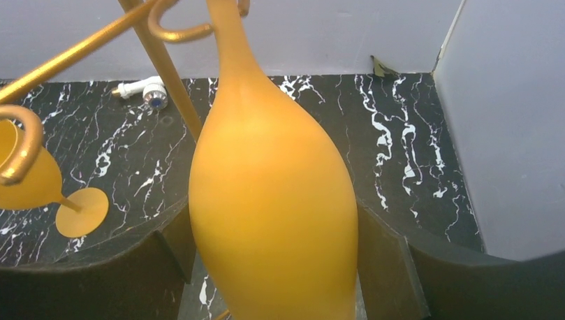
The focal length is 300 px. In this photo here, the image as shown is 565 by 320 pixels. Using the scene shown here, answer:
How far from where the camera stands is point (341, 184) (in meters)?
0.108

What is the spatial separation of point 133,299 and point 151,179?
1.329ft

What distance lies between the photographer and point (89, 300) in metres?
0.060

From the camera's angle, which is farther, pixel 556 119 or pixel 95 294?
pixel 556 119

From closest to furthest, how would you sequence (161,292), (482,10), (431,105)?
(161,292), (482,10), (431,105)

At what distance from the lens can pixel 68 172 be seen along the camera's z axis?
0.463 meters

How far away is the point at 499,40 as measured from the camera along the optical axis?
34.8 centimetres

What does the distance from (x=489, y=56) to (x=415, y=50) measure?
14.5cm

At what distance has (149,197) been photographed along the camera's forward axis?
1.424 ft

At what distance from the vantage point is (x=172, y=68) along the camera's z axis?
6.84 inches

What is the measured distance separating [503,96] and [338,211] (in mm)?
338

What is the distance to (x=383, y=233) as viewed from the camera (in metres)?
0.092

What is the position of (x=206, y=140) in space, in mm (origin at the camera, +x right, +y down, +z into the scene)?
(-26, -7, 103)

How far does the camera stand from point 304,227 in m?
0.098

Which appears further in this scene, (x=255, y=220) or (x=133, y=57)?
(x=133, y=57)

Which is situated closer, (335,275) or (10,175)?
(10,175)

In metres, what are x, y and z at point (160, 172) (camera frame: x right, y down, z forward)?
(-0.183, 0.018, 0.454)

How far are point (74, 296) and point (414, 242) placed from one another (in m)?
0.078

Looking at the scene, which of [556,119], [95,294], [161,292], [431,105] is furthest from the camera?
[431,105]

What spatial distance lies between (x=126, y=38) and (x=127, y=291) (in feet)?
1.720

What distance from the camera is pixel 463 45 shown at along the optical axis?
0.430 meters

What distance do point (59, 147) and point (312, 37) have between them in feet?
1.473

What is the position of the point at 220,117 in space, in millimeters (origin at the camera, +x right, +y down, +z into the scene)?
(-20, -14, 99)
